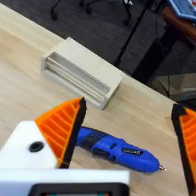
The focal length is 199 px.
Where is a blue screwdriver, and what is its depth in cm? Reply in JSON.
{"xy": [118, 149], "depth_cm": 41.3}
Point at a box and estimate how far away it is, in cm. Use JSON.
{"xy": [82, 79], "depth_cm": 49.5}
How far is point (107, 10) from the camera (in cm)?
249.6
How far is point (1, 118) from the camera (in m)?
0.394
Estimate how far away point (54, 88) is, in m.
0.485
